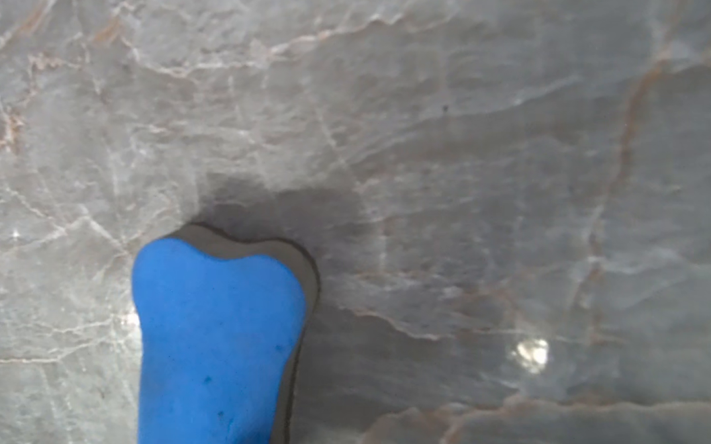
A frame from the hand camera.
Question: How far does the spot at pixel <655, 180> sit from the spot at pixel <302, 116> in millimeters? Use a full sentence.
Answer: Going straight from the spot at pixel <302, 116> to the spot at pixel <655, 180> covers 66 mm.

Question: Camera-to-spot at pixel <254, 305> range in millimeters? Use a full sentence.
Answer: The distance from the camera to the spot at pixel <254, 305> is 86 mm.

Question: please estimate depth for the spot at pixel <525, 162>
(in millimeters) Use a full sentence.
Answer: Along the camera's viewing axis, the spot at pixel <525, 162> is 97 mm out.

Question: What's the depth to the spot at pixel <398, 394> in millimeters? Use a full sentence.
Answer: The estimated depth of the spot at pixel <398, 394> from the camera is 109 mm.

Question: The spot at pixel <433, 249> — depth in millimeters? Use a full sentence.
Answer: The distance from the camera to the spot at pixel <433, 249> is 102 mm.

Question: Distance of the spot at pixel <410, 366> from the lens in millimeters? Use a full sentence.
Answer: The spot at pixel <410, 366> appears at a camera distance of 108 mm.

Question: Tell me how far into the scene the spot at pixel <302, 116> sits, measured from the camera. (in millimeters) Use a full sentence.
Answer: The spot at pixel <302, 116> appears at a camera distance of 98 mm.

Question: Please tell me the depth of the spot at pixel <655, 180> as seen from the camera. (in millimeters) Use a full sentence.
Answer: The range from the camera to the spot at pixel <655, 180> is 96 mm.

